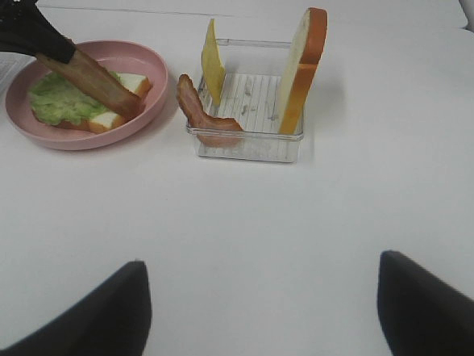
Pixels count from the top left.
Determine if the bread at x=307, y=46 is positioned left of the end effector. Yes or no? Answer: No.
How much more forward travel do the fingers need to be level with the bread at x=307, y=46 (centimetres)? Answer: 33 centimetres.
